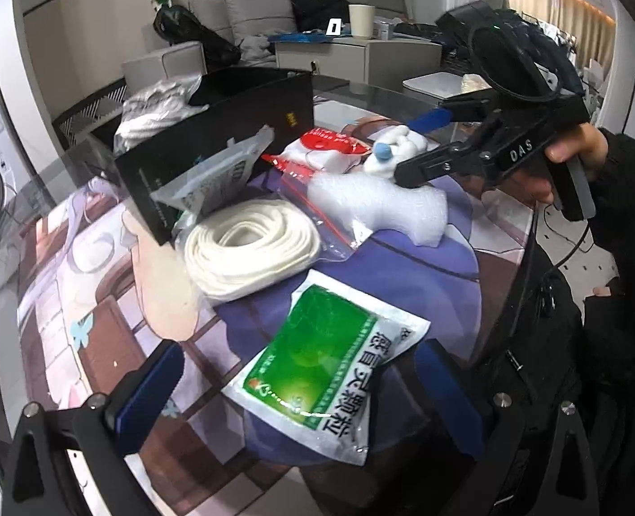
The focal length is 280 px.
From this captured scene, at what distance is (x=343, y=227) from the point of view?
16.4 cm

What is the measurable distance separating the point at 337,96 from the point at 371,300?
341 mm

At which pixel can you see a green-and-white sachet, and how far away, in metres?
(325, 367), 0.111 metres

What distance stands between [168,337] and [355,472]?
116mm

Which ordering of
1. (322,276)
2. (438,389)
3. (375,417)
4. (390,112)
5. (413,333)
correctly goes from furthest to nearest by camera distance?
1. (390,112)
2. (322,276)
3. (413,333)
4. (375,417)
5. (438,389)

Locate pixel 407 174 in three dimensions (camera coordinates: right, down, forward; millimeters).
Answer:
(62, -57, 175)

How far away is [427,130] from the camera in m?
0.24

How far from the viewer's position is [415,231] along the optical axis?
0.17 m

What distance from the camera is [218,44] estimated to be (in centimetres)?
83.8

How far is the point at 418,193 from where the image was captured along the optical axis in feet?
0.56

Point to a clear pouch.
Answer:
(212,183)

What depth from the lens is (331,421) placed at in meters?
0.10

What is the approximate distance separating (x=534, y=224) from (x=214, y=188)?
25.6cm

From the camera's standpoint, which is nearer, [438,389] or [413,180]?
[438,389]

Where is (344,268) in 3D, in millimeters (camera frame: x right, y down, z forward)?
(16, 6, 159)

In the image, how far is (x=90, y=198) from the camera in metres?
0.22

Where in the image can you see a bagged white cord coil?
(248, 241)

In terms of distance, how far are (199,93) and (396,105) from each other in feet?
0.87

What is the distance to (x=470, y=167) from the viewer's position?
14.0cm

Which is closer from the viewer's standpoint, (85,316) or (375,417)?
(375,417)
